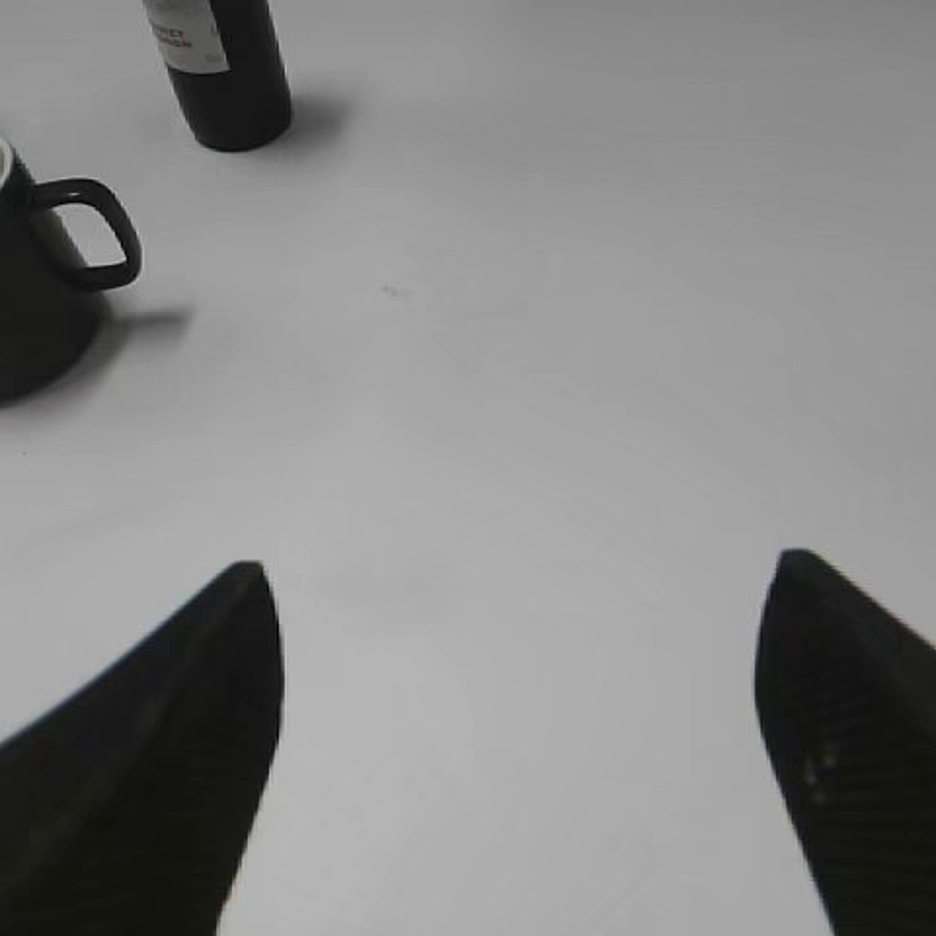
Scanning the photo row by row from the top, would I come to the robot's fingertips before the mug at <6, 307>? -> No.
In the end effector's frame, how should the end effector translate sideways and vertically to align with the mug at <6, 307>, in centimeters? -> Left: 20.4 cm and down: 4.2 cm.
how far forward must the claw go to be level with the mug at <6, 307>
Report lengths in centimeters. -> 28.2 cm.
